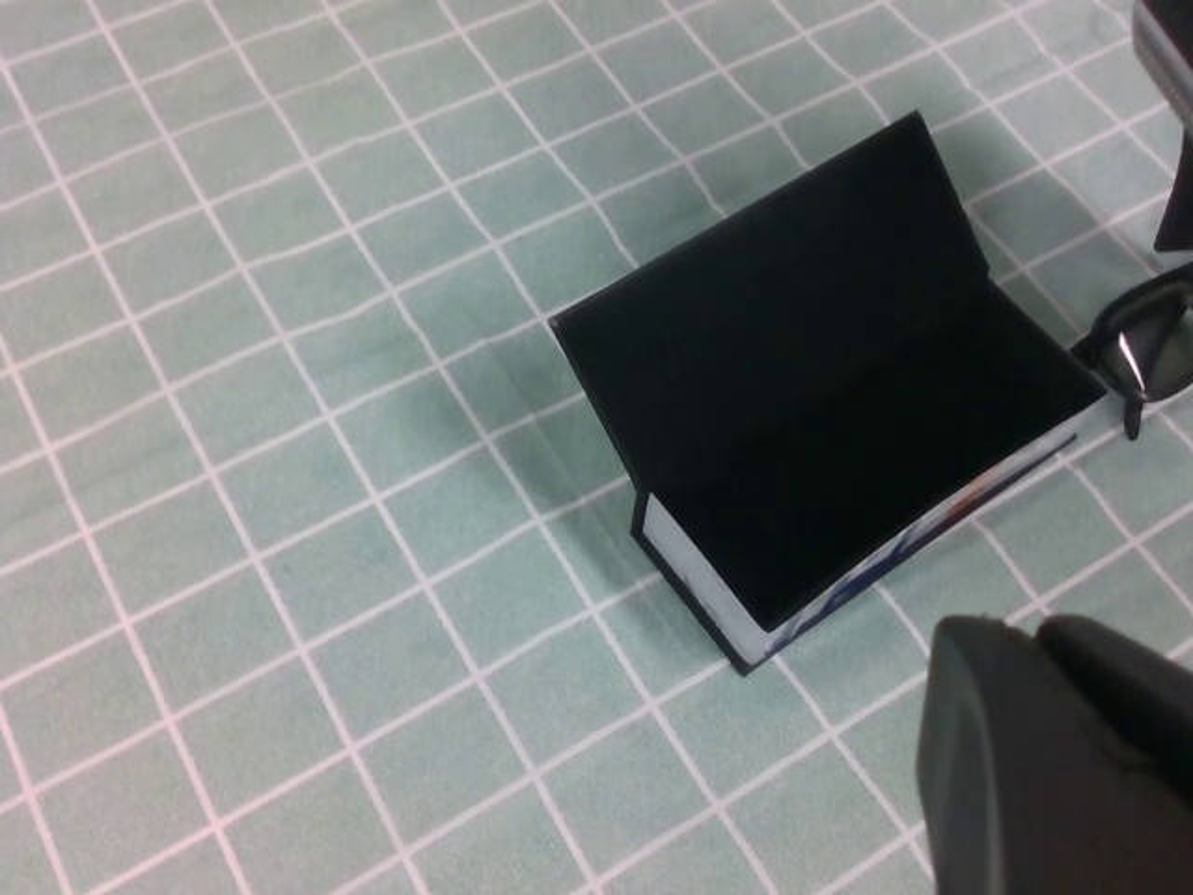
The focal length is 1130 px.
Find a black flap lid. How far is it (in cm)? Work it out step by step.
Position in the image: (789, 299)
Opposite edges: (731, 218), (832, 394)
Size in pixels = √((832 - 731)² + (394 - 218)²) = 203 px
Physical size ≈ 7.3 cm
Distance from the camera = focal length × physical size / size in pixels = 1130 × 7.3 / 203 = 40.6 cm
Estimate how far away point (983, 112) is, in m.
0.52
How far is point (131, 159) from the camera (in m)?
0.48
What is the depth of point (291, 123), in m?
0.50
